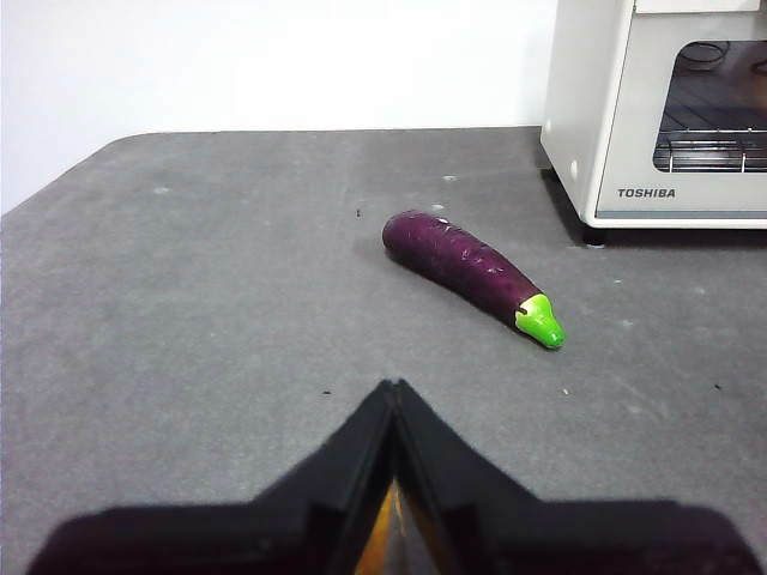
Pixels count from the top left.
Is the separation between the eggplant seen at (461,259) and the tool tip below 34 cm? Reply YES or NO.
YES.

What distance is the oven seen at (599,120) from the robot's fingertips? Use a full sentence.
The straight-line distance between the gripper tips and the oven seen at (599,120) is 33.3 cm.

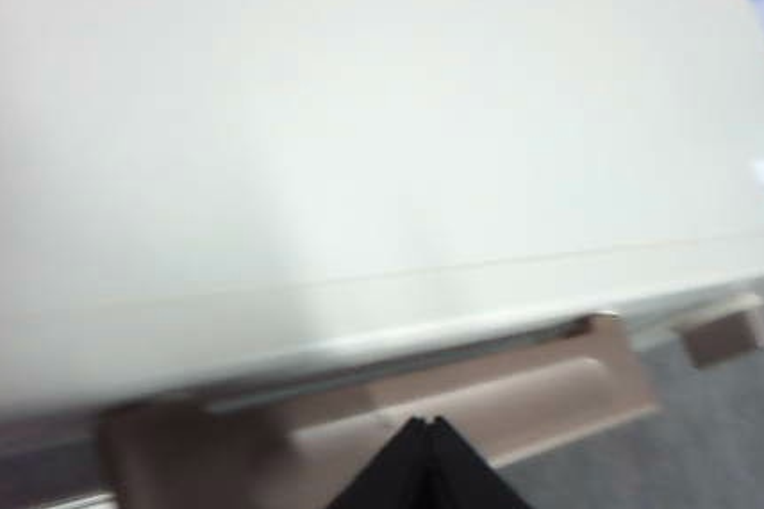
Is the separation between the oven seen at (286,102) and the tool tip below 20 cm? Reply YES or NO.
YES.

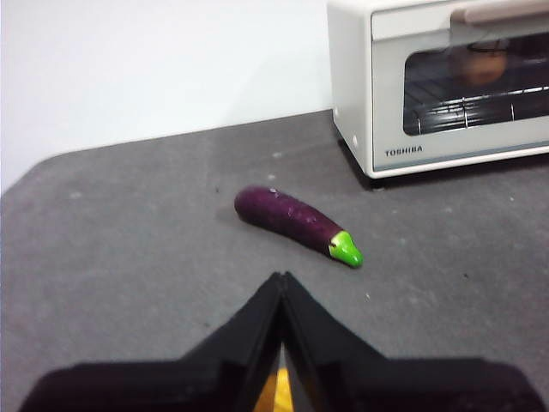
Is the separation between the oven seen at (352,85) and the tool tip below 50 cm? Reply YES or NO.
YES.

